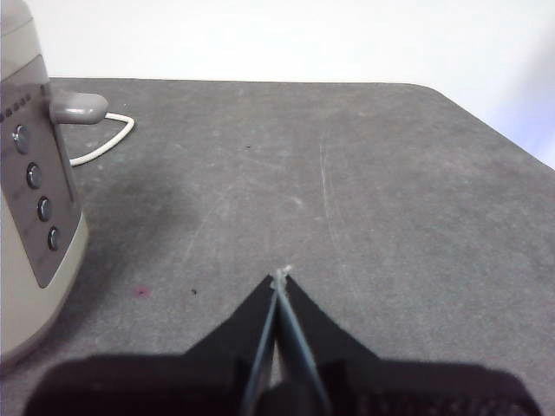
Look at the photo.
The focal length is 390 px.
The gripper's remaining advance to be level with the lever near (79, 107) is 11.4 cm.
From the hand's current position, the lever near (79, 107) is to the left.
